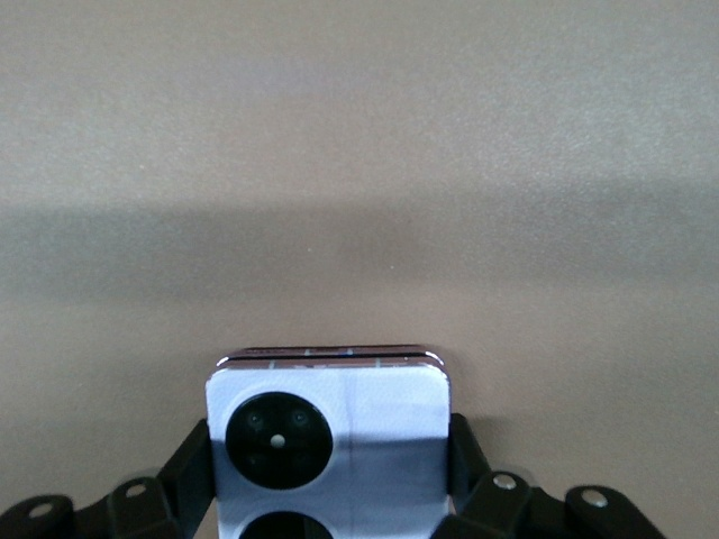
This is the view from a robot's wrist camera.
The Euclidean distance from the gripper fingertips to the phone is 4.0 centimeters.
